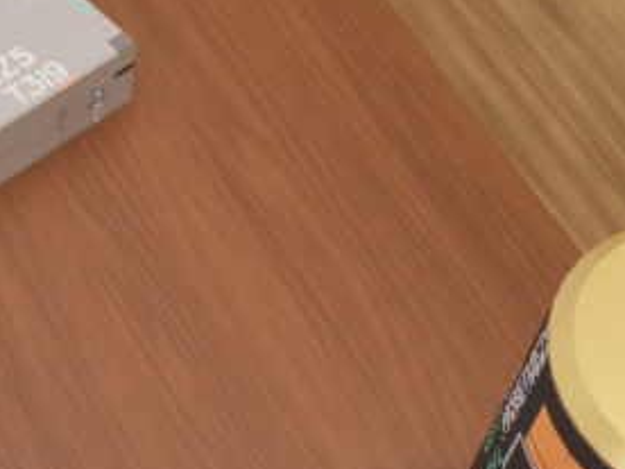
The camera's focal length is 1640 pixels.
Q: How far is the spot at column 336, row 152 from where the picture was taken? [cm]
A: 50.9
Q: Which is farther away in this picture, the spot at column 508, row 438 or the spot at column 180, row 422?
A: spot at column 180, row 422
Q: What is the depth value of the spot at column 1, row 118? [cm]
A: 46.3
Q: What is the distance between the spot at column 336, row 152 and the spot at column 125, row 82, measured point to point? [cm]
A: 6.8
